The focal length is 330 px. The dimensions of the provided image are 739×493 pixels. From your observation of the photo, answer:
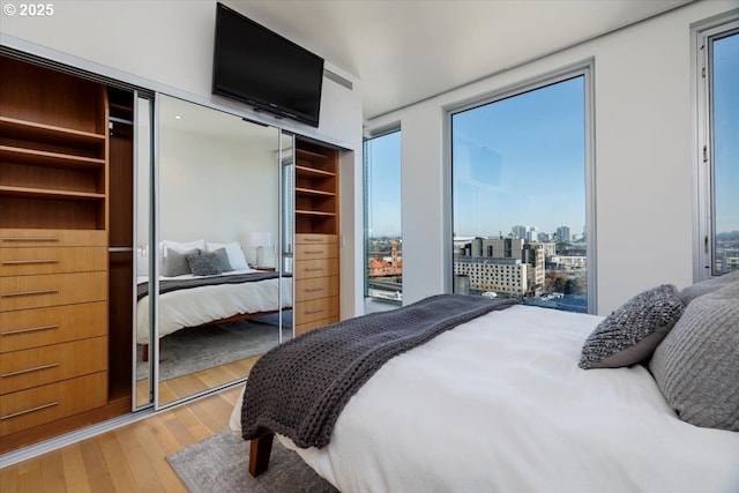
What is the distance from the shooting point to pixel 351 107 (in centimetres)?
342

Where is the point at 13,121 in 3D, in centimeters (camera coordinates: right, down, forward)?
(-172, -60, 159)

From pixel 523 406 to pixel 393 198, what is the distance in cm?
351

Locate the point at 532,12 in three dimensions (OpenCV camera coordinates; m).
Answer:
(1.20, -1.72, 2.40)

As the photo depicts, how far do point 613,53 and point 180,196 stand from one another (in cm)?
345

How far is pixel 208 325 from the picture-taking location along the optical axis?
7.97 ft

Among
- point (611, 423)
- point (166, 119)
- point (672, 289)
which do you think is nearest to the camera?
point (611, 423)

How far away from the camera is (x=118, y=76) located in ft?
6.01

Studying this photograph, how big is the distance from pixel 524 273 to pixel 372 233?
6.44ft

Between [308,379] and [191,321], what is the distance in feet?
5.16

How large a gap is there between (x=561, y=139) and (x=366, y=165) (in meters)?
2.37

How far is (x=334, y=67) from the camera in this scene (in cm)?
314

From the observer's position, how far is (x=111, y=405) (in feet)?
6.29

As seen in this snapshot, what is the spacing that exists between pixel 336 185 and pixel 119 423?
259 centimetres

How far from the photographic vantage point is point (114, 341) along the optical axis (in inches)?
82.5

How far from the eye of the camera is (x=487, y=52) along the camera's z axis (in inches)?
114

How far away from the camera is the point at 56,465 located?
155cm

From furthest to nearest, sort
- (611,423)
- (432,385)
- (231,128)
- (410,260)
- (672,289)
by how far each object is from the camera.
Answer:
(410,260)
(231,128)
(672,289)
(432,385)
(611,423)

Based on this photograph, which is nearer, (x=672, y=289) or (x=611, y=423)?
(x=611, y=423)

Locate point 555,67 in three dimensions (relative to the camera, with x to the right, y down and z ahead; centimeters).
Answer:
(166, -160, 292)

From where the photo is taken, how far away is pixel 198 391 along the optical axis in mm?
2256

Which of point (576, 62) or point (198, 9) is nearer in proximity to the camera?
point (198, 9)

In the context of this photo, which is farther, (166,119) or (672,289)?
(166,119)
